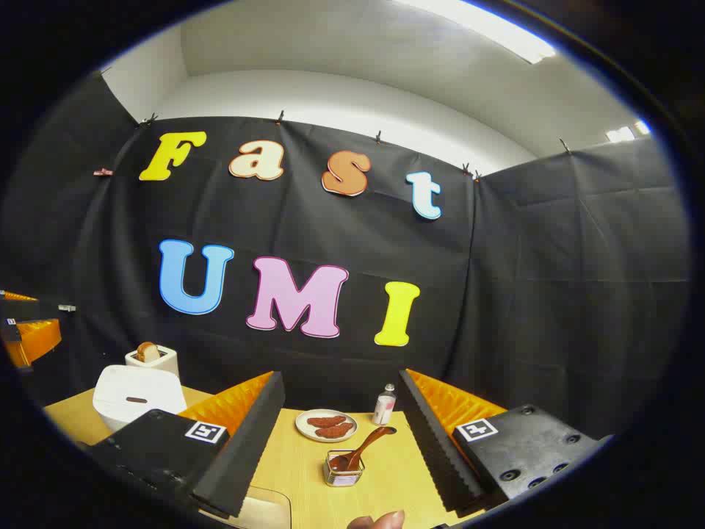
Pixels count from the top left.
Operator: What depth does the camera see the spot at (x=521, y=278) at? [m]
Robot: 0.832 m
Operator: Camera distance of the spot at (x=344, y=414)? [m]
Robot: 0.658 m
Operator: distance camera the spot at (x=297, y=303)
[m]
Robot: 0.855 m
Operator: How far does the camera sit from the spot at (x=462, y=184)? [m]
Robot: 1.250 m
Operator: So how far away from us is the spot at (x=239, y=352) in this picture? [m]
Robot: 0.773 m
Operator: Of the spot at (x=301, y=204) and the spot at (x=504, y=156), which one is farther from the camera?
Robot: The spot at (x=504, y=156)
